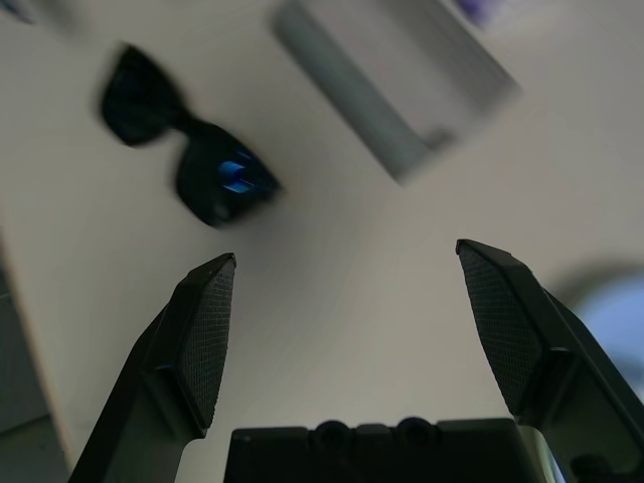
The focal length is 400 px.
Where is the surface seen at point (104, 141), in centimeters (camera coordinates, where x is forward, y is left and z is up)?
(25.6, 13.8, 6.5)

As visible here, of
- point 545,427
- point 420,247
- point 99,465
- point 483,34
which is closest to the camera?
point 99,465

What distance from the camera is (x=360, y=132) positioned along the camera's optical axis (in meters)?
0.281

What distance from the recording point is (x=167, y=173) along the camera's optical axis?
256 millimetres

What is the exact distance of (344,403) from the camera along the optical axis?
0.227m

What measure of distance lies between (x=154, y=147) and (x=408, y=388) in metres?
0.221

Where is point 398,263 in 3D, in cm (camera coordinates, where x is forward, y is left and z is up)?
(25.6, -5.3, -1.4)

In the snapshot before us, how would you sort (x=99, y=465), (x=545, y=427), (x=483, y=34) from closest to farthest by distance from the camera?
1. (x=99, y=465)
2. (x=545, y=427)
3. (x=483, y=34)

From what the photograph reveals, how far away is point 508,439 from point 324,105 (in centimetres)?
26.4

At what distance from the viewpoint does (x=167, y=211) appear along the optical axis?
0.248 meters

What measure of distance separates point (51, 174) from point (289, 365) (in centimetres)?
18.8

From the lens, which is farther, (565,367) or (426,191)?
(426,191)

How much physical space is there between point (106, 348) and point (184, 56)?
0.671 ft

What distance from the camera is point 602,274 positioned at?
0.881ft

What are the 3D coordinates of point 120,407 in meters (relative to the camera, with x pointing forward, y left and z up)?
(0.071, 0.036, -0.030)

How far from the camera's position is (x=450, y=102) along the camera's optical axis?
29.2cm

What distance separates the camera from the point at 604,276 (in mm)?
268

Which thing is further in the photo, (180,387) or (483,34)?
(483,34)

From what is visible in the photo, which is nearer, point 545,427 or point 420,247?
point 545,427

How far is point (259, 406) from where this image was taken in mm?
220

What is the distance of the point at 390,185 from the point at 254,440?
229 mm

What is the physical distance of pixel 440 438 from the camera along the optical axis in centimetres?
6.1

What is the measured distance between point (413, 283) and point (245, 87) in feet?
0.592
